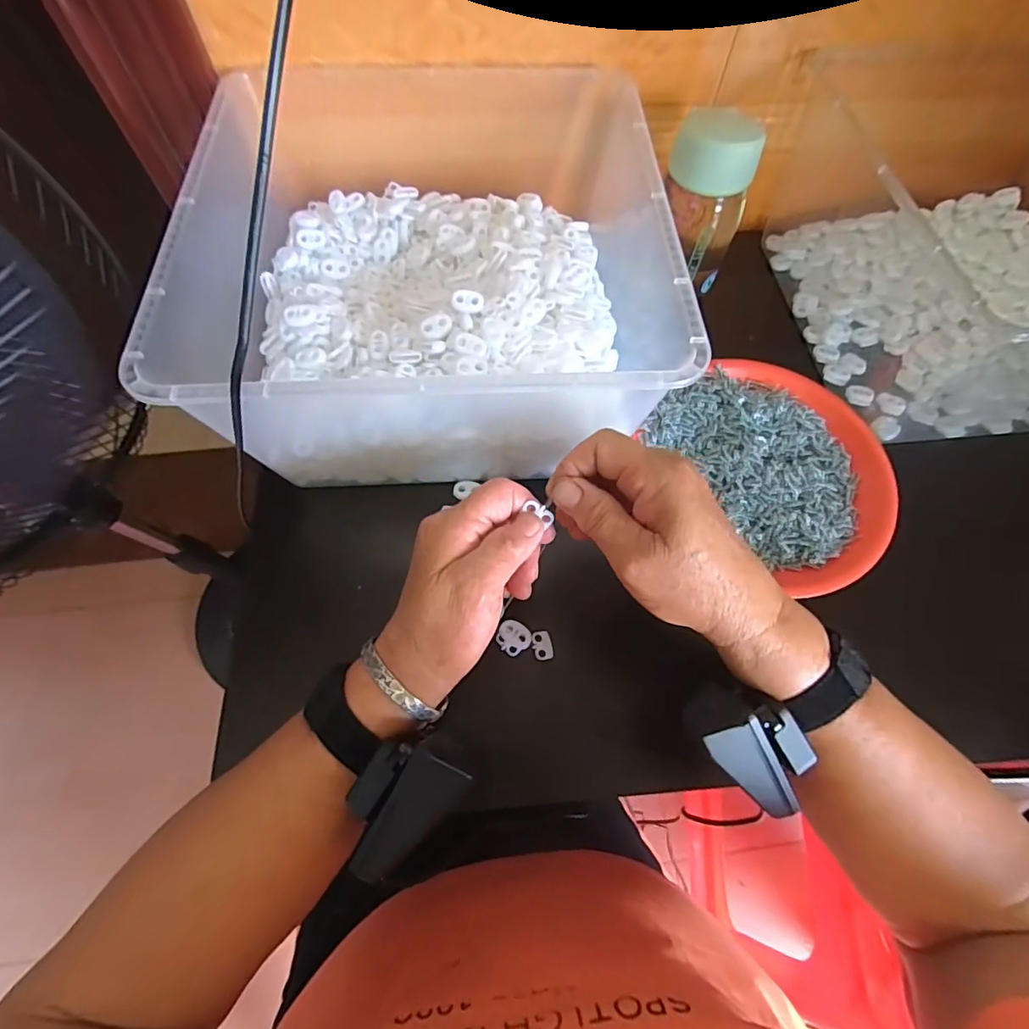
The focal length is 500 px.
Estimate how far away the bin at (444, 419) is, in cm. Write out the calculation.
Endpoints: (128, 335), (707, 335)
Real size ≈ 43.0 cm
Size in pixels = 707 - 128 = 579 px
Distance from the camera = focal length * real size / size in pixels = 500 * 43.0 / 579 = 37.1 cm
